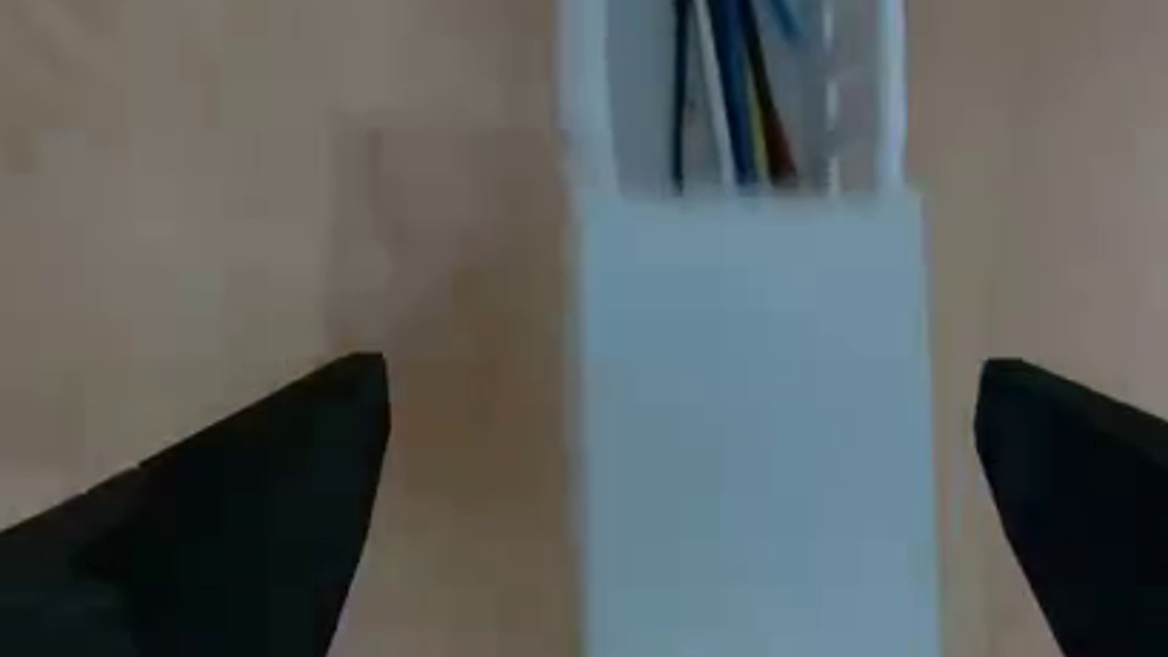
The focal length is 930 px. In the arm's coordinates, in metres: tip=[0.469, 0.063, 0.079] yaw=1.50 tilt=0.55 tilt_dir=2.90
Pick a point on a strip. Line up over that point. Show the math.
Strip: pixel (746, 432)
Spot straight below the gripper: (645, 395)
Gap right in the image ≈ 0.015 m
Gap up in the image ≈ -0.006 m
Image right, in the arm's axes = (cos(yaw), sin(yaw)) = (cos(1.50), sin(1.50)) = (0.071, 0.997)
Image up, in the arm's axes = (-sin(yaw), cos(yaw)) = (-0.997, 0.071)
Move = gap right × image right + gap up × image up = 0.015 × (0.071, 0.997) + (-0.006) × (-0.997, 0.071) = (0.007, 0.015) m
New position = tip + move = (0.469, 0.063) + (0.007, 0.015) = (0.476, 0.078) m
Distance to move = √(0.007² + 0.015²) = 0.017 m
Already lined up (within 0.02 m)? 0.017 < 0.02, so yes
